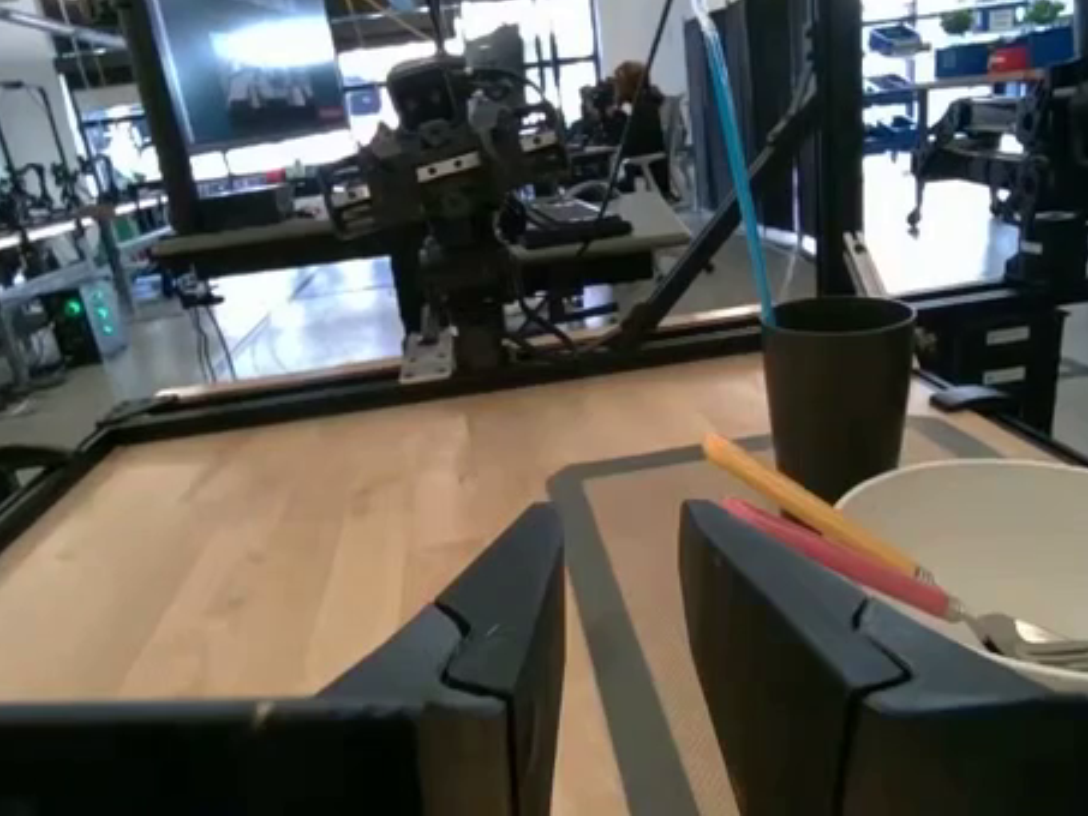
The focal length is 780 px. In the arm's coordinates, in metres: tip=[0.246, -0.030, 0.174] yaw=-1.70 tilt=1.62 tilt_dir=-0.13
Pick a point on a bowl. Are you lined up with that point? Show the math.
Bowl: pixel (1067, 548)
Where the gripper would land, going straight down: below the image
Gap right in the image ≈ 0.203 m
Gap up in the image ≈ 0.206 m
Image right, in the arm's axes = (cos(yaw), sin(yaw)) = (cos(-1.70), sin(-1.70)) = (-0.129, -0.992)
Image up, in the arm's axes = (-sin(yaw), cos(yaw)) = (0.992, -0.129)
Move = gap right × image right + gap up × image up = 0.203 × (-0.129, -0.992) + 0.206 × (0.992, -0.129) = (0.178, -0.228) m
Goal = tip + move = (0.246, -0.030) + (0.178, -0.228) = (0.424, -0.258) m
Length of the move = √(0.178² + (-0.228)²) = 0.289 m
Lined up (within 0.02 m)? 0.289 ≥ 0.02, so no
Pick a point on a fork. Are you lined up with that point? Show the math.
Fork: pixel (1012, 637)
Where the gripper would land, going straight down: below the image
Gap right in the image ≈ 0.162 m
Gap up in the image ≈ 0.172 m
Image right, in the arm's axes = (cos(yaw), sin(yaw)) = (cos(-1.70), sin(-1.70)) = (-0.129, -0.992)
Image up, in the arm's axes = (-sin(yaw), cos(yaw)) = (0.992, -0.129)
Move = gap right × image right + gap up × image up = 0.162 × (-0.129, -0.992) + 0.172 × (0.992, -0.129) = (0.150, -0.183) m
Goal = tip + move = (0.246, -0.030) + (0.150, -0.183) = (0.396, -0.213) m
Length of the move = √(0.150² + (-0.183)²) = 0.237 m
Lined up (within 0.02 m)? 0.237 ≥ 0.02, so no
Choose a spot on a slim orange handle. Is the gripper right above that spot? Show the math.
Slim orange handle: pixel (731, 457)
Where the gripper would land, going straight down: below the image
Gap right in the image ≈ 0.054 m
Gap up in the image ≈ 0.187 m
Image right, in the arm's axes = (cos(yaw), sin(yaw)) = (cos(-1.70), sin(-1.70)) = (-0.129, -0.992)
Image up, in the arm's axes = (-sin(yaw), cos(yaw)) = (0.992, -0.129)
Move = gap right × image right + gap up × image up = 0.054 × (-0.129, -0.992) + 0.187 × (0.992, -0.129) = (0.179, -0.078) m
Goal = tip + move = (0.246, -0.030) + (0.179, -0.078) = (0.425, -0.108) m
Length of the move = √(0.179² + (-0.078)²) = 0.195 m
Lined up (within 0.02 m)? 0.195 ≥ 0.02, so no
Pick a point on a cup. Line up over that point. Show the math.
Cup: pixel (841, 337)
Where the gripper would land, going straight down: below the image
Gap right in the image ≈ 0.124 m
Gap up in the image ≈ 0.261 m
Image right, in the arm's axes = (cos(yaw), sin(yaw)) = (cos(-1.70), sin(-1.70)) = (-0.129, -0.992)
Image up, in the arm's axes = (-sin(yaw), cos(yaw)) = (0.992, -0.129)
Move = gap right × image right + gap up × image up = 0.124 × (-0.129, -0.992) + 0.261 × (0.992, -0.129) = (0.243, -0.157) m
Goal = tip + move = (0.246, -0.030) + (0.243, -0.157) = (0.489, -0.187) m
Length of the move = √(0.243² + (-0.157)²) = 0.289 m
Lined up already (within 0.02 m)? 0.289 ≥ 0.02, so no
